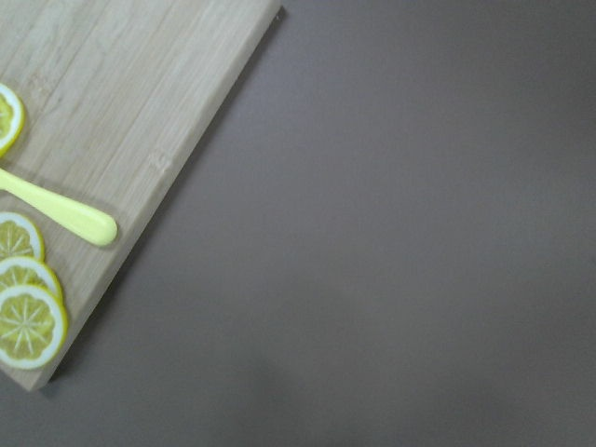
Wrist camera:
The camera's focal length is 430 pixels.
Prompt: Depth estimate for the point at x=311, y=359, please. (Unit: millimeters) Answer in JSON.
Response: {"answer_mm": 293}

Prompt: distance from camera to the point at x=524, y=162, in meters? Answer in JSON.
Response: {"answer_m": 0.285}

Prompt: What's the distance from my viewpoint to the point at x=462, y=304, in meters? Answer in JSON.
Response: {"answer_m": 0.283}

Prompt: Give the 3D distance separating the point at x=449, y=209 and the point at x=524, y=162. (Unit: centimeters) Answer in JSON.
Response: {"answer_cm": 5.8}

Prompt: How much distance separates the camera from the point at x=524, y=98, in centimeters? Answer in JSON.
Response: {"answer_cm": 28.7}

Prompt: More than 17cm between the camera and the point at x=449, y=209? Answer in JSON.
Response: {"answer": true}

